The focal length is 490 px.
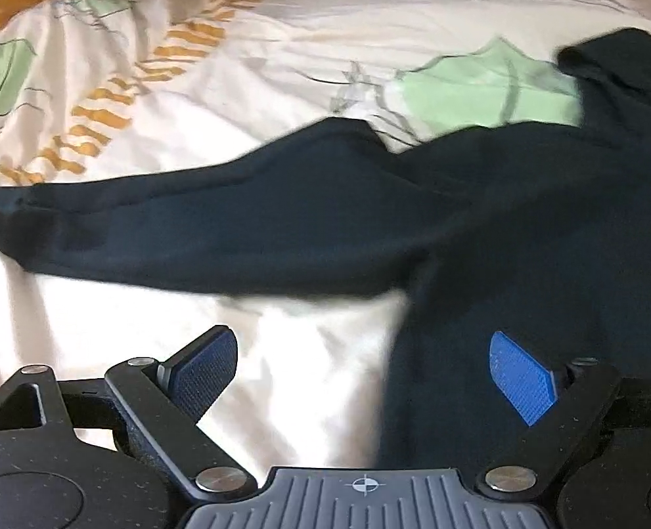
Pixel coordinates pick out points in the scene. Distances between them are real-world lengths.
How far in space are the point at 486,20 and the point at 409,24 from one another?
102 millimetres

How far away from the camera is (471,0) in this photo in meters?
0.568

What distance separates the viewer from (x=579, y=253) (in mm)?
285

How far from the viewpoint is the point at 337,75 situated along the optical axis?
1.664 ft

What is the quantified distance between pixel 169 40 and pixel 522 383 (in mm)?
688

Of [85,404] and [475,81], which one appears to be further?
[475,81]

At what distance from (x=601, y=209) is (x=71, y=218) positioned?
1.327ft

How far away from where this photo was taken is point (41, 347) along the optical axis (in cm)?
27.4

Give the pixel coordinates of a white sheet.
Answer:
(305, 2)

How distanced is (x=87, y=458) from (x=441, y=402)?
0.192 meters

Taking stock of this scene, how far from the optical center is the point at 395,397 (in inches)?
9.25

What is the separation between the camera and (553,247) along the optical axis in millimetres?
290

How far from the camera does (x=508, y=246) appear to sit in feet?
0.947

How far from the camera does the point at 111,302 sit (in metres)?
0.303

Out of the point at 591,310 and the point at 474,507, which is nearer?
the point at 474,507

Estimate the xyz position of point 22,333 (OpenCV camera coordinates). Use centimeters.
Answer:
(-19.8, 4.8, 27.3)

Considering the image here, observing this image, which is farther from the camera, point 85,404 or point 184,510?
point 85,404

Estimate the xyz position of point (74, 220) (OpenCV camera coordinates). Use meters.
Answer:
(-0.203, -0.031, 0.355)
